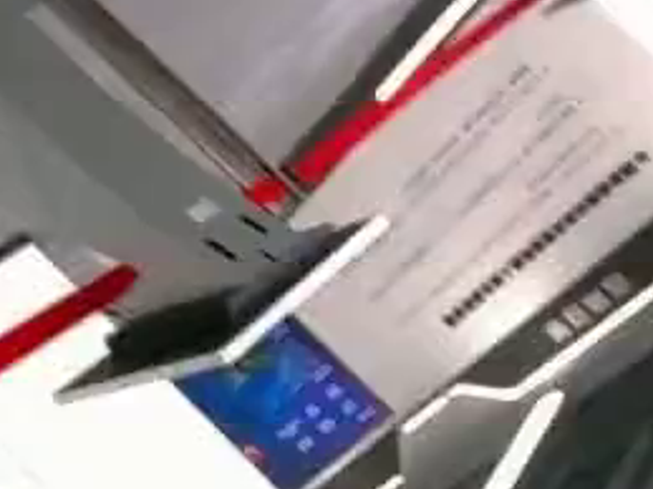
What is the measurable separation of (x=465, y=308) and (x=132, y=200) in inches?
182.95

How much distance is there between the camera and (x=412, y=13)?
6171mm

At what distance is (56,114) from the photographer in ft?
4.956

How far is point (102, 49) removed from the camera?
2025 mm

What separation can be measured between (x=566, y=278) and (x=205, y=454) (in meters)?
2.840

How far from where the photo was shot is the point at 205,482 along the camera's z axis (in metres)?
3.424

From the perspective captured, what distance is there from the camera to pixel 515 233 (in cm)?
591.1

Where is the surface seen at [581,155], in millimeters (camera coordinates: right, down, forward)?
(1164, -411, 5787)

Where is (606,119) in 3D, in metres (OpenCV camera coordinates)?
(1.258, -0.569, 5.731)

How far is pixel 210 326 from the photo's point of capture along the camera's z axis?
4.543 ft

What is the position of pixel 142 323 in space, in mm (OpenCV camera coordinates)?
(-252, 108, 1503)

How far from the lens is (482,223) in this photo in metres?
5.958

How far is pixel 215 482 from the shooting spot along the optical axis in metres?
3.449

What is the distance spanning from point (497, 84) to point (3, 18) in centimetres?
449.1

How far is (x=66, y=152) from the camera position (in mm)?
1476
